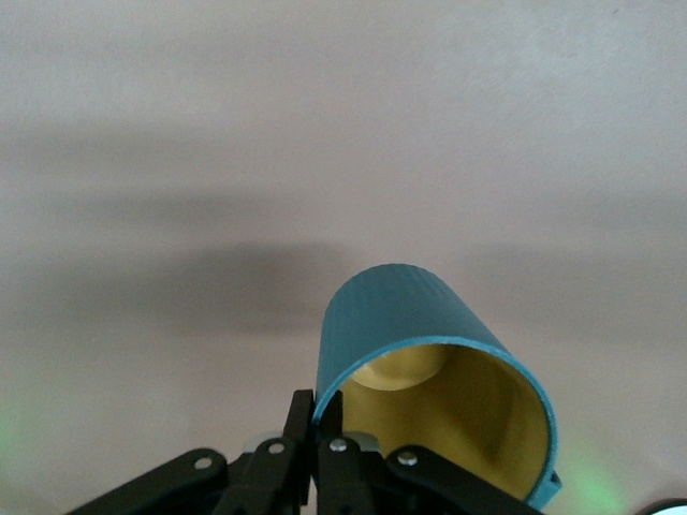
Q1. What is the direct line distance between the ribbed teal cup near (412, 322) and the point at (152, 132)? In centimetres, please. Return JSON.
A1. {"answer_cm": 34.5}

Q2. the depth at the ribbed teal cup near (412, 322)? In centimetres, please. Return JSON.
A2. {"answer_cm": 14.4}

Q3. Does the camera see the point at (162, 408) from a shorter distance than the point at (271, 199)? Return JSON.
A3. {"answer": false}

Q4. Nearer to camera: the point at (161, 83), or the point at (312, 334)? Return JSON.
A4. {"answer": "point at (161, 83)"}

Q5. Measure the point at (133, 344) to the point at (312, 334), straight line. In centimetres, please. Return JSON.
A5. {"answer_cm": 20.1}

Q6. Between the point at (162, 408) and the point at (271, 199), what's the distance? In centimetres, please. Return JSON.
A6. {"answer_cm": 28.3}

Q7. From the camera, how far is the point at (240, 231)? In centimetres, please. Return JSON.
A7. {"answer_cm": 41.2}

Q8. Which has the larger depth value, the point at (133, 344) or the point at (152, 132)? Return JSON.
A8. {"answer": "point at (133, 344)"}

